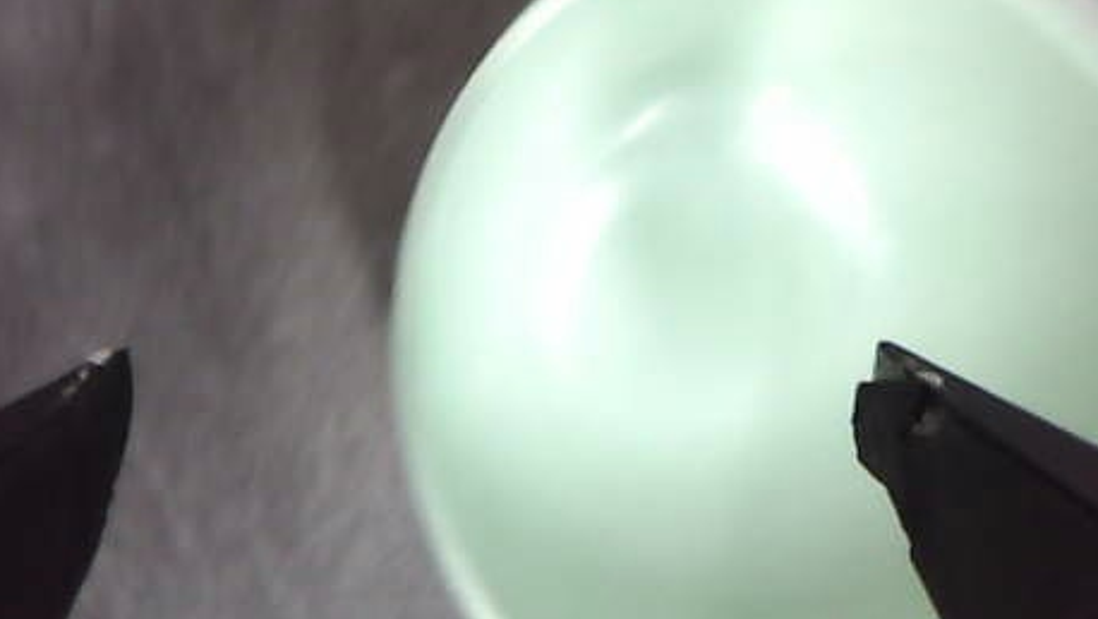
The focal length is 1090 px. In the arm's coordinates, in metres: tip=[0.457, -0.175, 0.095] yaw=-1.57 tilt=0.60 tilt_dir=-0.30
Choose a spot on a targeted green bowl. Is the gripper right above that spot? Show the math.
Targeted green bowl: pixel (801, 128)
Spot straight below the gripper: (462, 387)
Gap right in the image ≈ 0.072 m
Gap up in the image ≈ 0.050 m
Image right, in the arm's axes = (cos(yaw), sin(yaw)) = (cos(-1.57), sin(-1.57)) = (0.001, -1.000)
Image up, in the arm's axes = (-sin(yaw), cos(yaw)) = (1.000, 0.001)
Move = gap right × image right + gap up × image up = 0.072 × (0.001, -1.000) + 0.050 × (1.000, 0.001) = (0.050, -0.072) m
Goal = tip + move = (0.457, -0.175) + (0.050, -0.072) = (0.507, -0.247) m
Distance to move = √(0.050² + (-0.072)²) = 0.088 m
Lined up (within 0.02 m)? 0.088 ≥ 0.02, so no
